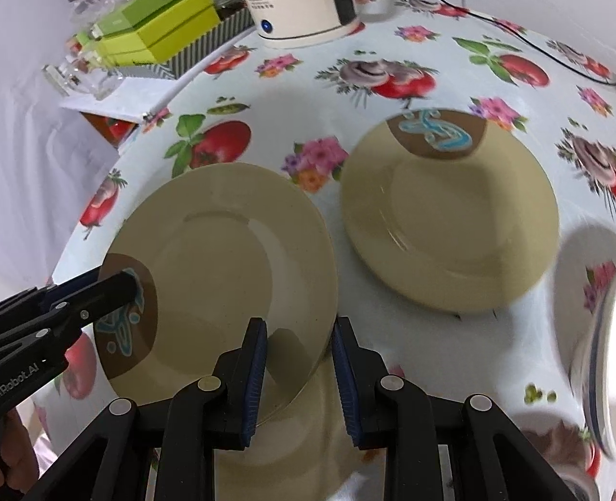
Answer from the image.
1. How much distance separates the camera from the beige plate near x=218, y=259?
About 15 centimeters from the camera.
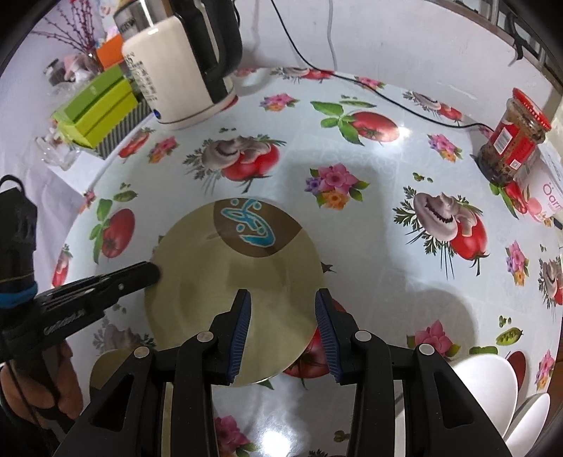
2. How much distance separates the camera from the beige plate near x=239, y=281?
About 16 centimeters from the camera.
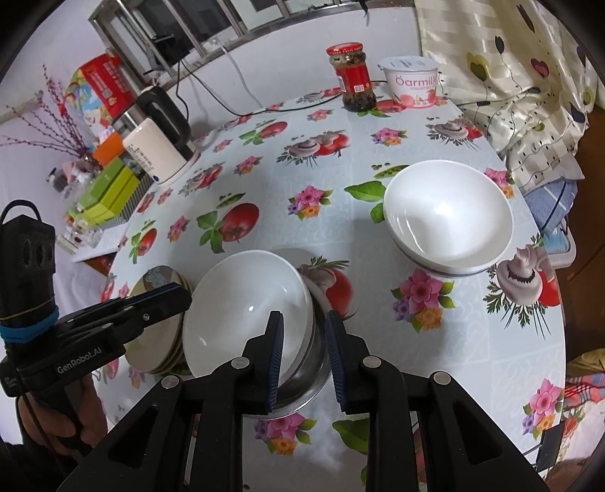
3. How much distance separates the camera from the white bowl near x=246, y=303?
About 18 centimeters from the camera.
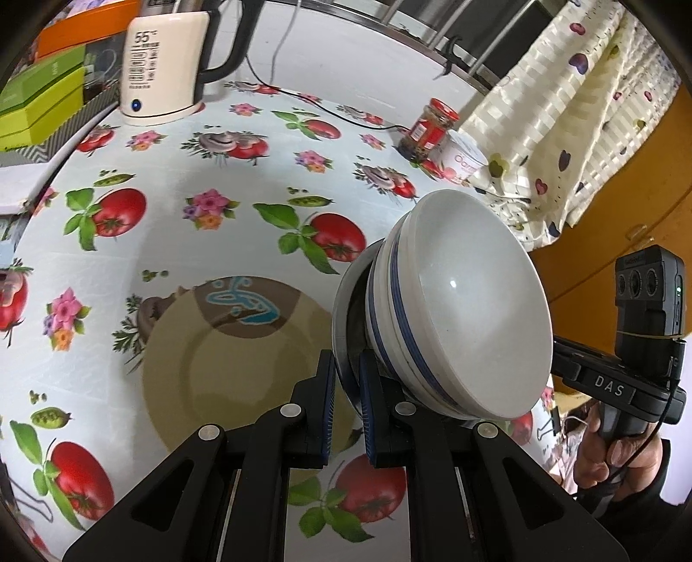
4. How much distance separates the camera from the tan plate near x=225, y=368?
About 16 centimeters from the camera.
